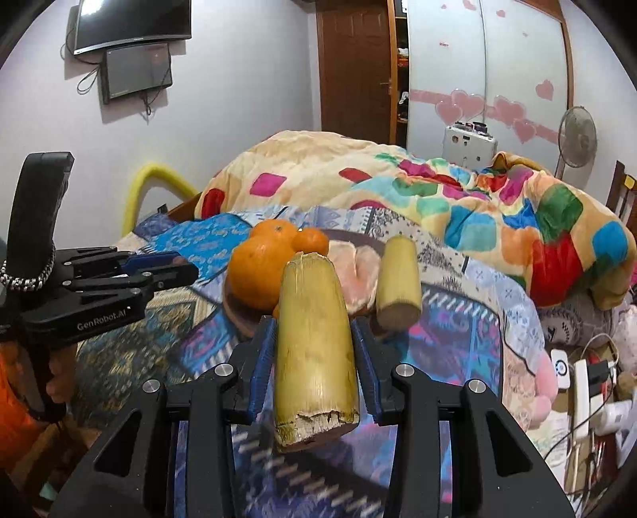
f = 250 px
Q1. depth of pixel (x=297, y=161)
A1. The depth is 27.2 inches.

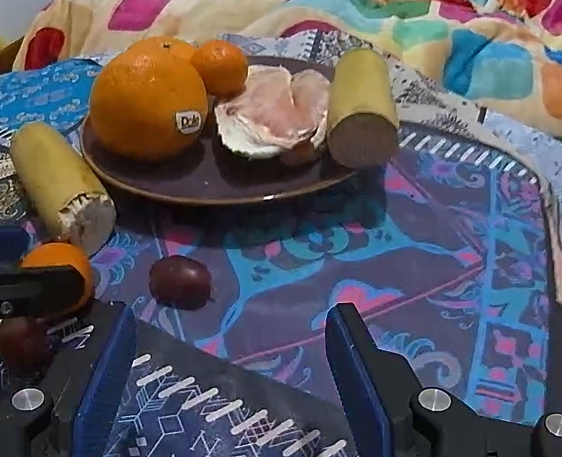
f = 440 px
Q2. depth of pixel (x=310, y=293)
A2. The depth is 7.6 inches.

